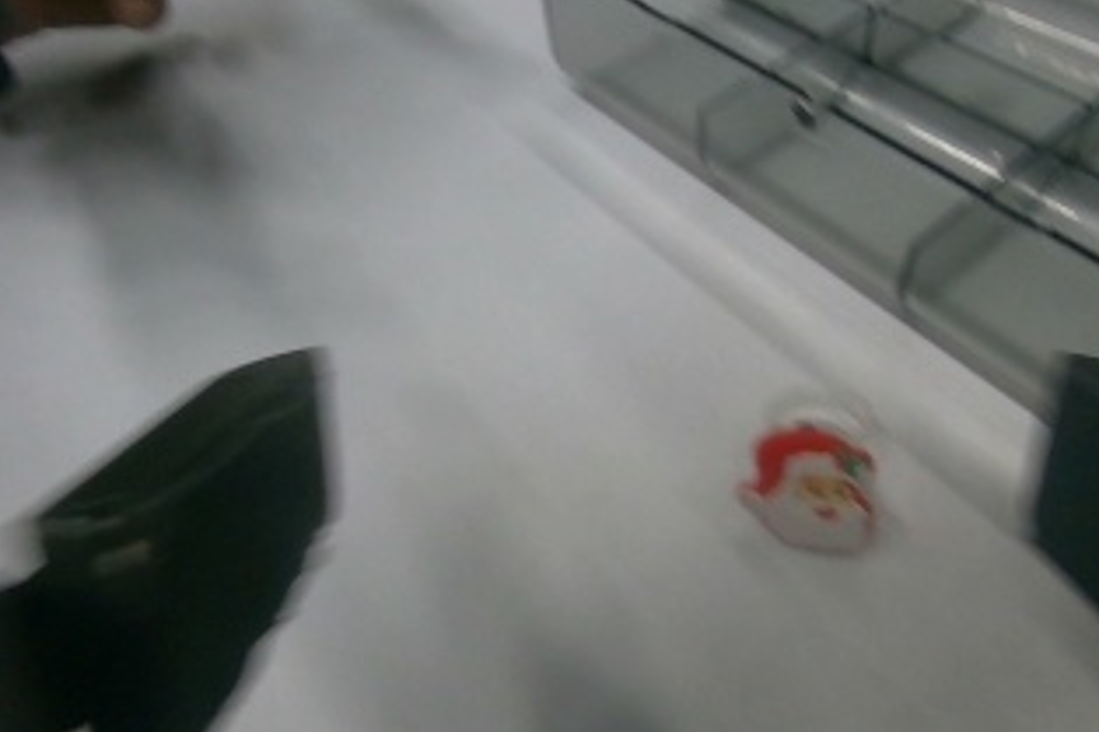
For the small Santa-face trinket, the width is 19 mm.
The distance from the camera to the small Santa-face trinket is 128 mm.
